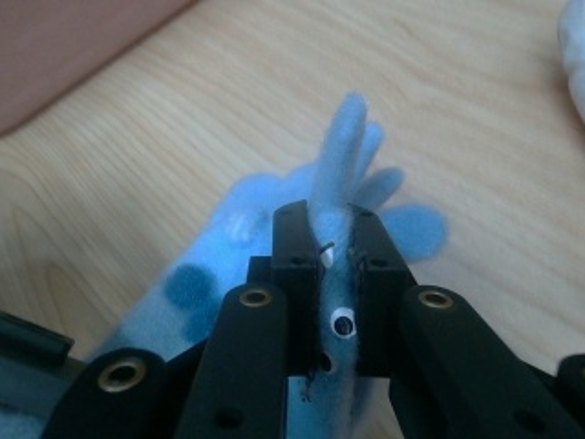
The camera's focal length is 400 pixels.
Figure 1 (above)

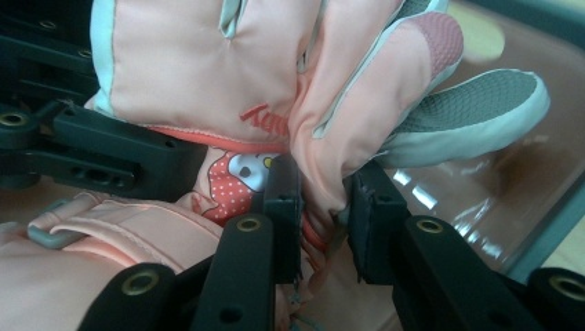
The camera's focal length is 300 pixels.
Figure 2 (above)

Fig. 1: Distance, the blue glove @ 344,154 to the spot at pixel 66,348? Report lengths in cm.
7.7 centimeters
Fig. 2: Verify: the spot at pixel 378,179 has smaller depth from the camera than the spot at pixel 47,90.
yes
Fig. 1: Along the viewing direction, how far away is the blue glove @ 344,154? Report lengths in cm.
10.0 centimeters
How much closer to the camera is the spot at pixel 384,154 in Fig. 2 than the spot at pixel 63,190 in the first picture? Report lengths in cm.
11.2 centimeters
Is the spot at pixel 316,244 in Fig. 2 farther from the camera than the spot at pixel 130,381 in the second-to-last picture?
yes
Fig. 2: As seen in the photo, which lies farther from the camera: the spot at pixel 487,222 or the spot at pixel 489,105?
the spot at pixel 487,222
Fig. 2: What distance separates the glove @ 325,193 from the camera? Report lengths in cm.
9.0 centimeters
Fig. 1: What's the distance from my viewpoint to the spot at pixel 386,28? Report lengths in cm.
22.7 centimeters
